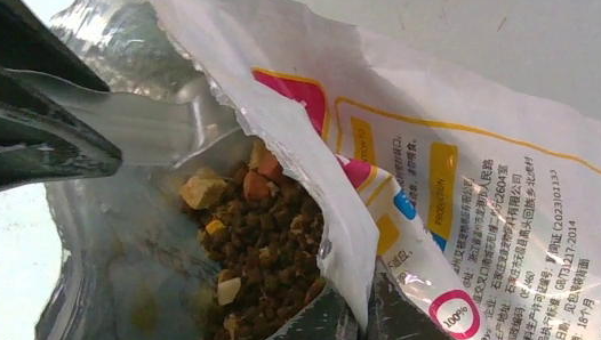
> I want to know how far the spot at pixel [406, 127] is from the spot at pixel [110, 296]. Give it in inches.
5.7
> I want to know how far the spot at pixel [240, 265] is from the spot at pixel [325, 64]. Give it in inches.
4.8
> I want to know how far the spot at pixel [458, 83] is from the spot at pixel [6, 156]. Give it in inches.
5.9
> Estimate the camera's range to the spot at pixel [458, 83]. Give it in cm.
17.9
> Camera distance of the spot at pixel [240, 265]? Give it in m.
0.255
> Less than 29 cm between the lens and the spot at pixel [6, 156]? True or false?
true
